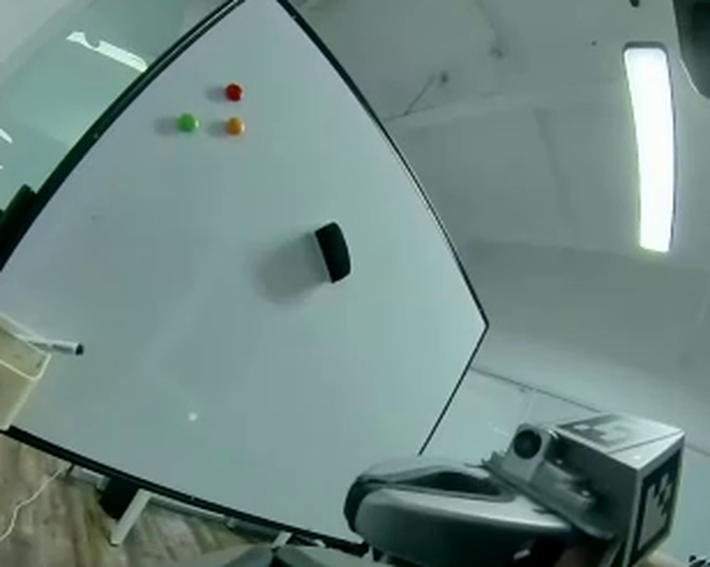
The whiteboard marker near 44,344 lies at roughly 0.340 m from the camera.
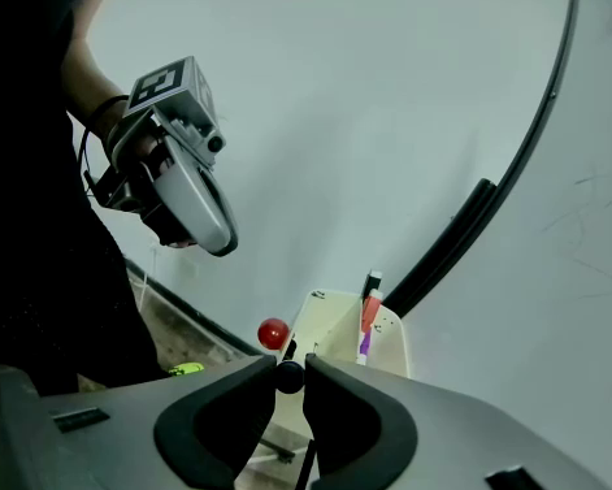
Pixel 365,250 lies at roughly 0.637 m from the camera.
